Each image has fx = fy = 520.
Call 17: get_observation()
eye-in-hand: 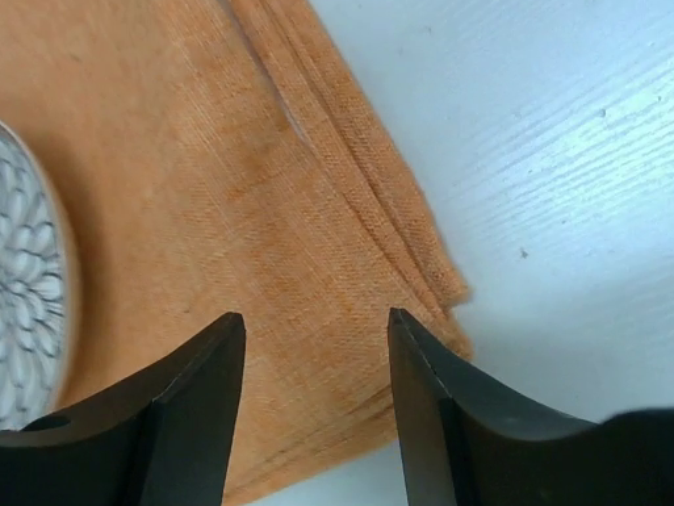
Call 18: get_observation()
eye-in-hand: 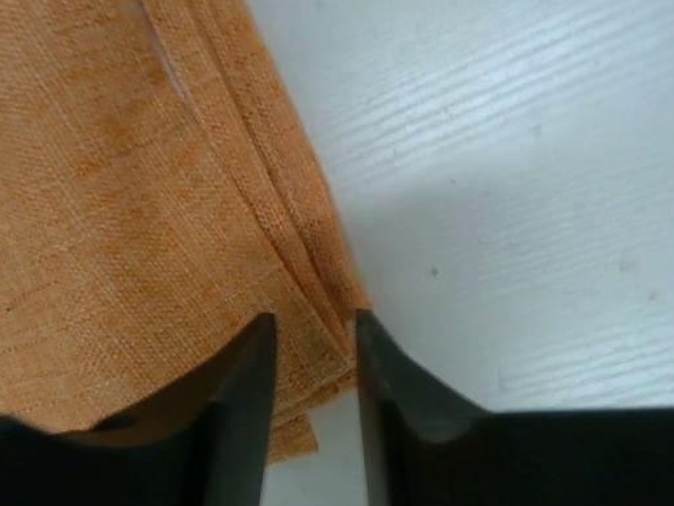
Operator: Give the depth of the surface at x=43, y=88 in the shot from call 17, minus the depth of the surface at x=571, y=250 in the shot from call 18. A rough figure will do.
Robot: 13 cm.
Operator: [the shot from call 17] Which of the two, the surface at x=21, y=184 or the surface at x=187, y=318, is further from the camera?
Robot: The surface at x=21, y=184.
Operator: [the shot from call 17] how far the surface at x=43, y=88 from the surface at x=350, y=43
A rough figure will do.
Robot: 19 cm.
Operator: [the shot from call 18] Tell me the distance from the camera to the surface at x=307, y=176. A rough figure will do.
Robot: 17 cm.
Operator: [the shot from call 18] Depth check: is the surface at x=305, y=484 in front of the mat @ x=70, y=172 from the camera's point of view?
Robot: No.
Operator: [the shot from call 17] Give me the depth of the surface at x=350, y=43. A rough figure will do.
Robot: 22 cm.
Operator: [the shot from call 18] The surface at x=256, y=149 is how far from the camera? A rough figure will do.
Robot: 17 cm.
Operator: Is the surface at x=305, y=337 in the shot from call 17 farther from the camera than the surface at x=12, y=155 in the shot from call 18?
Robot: Yes.
